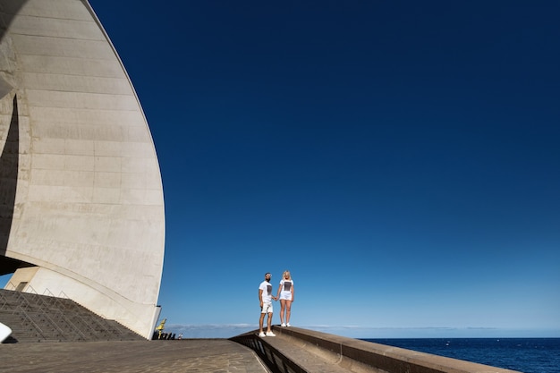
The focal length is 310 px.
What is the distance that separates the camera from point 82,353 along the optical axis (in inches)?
262

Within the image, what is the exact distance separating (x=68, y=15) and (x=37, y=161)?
8381 mm

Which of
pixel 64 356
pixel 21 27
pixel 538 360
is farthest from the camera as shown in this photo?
pixel 538 360

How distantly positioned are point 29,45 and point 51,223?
9.79 m

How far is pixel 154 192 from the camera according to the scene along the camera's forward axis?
19953 mm

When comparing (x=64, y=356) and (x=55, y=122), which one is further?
(x=55, y=122)

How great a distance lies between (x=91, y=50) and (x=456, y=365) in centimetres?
2128

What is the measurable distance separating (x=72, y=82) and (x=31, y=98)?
2426 mm

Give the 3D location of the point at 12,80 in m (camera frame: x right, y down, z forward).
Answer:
(-14.82, -5.89, 17.17)

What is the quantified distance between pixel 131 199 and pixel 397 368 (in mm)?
20097

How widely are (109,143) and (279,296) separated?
636 inches

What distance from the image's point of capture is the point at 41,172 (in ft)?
60.0

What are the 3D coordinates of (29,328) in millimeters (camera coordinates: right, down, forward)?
(-8107, 4596, 10031)

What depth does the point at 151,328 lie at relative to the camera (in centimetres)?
1705

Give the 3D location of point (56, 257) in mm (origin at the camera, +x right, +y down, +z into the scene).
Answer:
(-12524, 3966, 17422)

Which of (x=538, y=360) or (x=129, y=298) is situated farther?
(x=538, y=360)

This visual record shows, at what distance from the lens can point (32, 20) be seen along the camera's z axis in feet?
52.4

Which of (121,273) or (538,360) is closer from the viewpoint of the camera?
(121,273)

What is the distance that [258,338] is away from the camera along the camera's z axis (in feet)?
23.0

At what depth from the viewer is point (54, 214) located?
18.2 meters

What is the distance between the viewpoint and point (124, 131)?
19094mm

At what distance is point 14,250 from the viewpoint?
56.2ft

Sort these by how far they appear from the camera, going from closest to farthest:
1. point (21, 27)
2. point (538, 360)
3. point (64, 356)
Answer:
point (64, 356) → point (21, 27) → point (538, 360)
